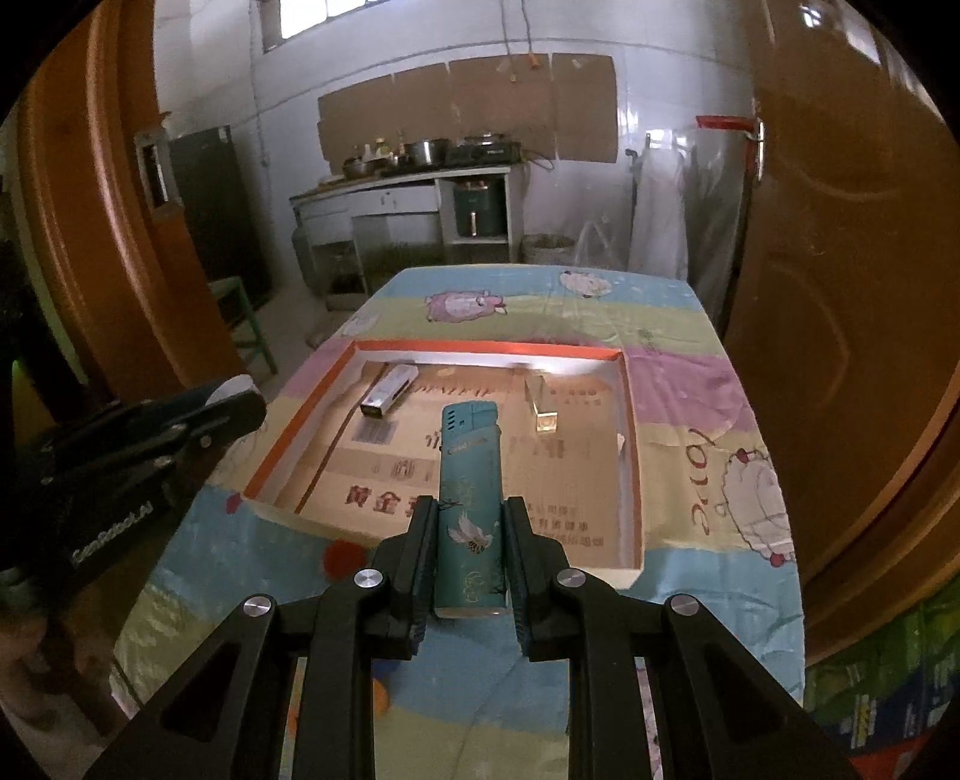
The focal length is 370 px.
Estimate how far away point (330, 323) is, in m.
1.391
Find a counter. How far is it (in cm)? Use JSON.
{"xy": [677, 335], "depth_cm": 42.6}
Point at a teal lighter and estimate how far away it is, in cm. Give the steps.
Pixel: (468, 480)
Edges: (439, 507), (501, 507)
Apparent size = 501 - 439 = 62 px
Real size ≈ 2.1 cm
Distance from the camera = focal length * real size / apparent size = 370 * 2.1 / 62 = 12.5 cm
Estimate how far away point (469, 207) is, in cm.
161.0
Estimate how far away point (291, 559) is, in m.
0.247
